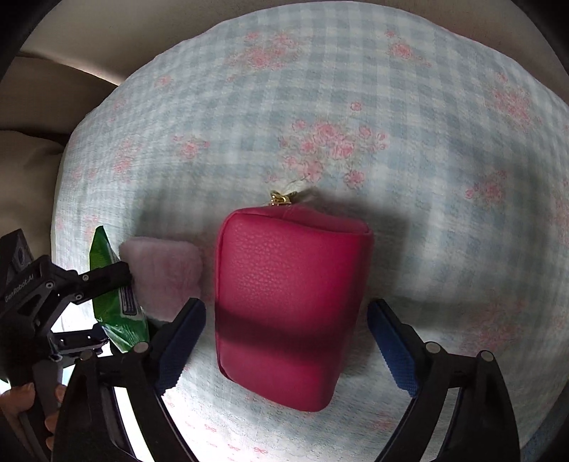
direct distance the spot at (x=379, y=72)–the blue checked bedspread located at (x=391, y=106): 2.8 centimetres
the spot at (x=346, y=254) depth (from camera): 8.1 centimetres
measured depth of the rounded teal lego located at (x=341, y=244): Not in this picture
the spot at (x=296, y=263) depth estimate: 8.6 centimetres
range to the red leather-look pouch: 8.9 centimetres
